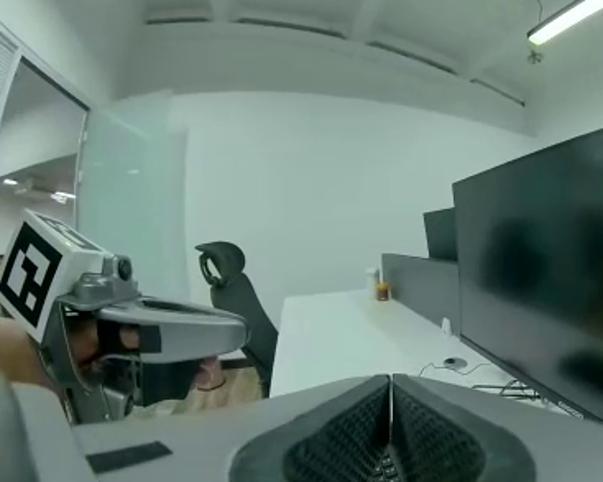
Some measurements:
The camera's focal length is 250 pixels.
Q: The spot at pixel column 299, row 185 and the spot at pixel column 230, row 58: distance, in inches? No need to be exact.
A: My estimate is 60in.
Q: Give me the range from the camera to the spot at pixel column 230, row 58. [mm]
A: 2293mm, roughly.
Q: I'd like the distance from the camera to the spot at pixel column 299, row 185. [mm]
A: Depth: 2213mm.
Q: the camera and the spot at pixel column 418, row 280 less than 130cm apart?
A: Yep
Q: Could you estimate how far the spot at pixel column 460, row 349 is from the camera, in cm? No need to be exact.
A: 59cm.
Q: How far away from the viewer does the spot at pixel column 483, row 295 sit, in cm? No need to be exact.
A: Maybe 36cm.
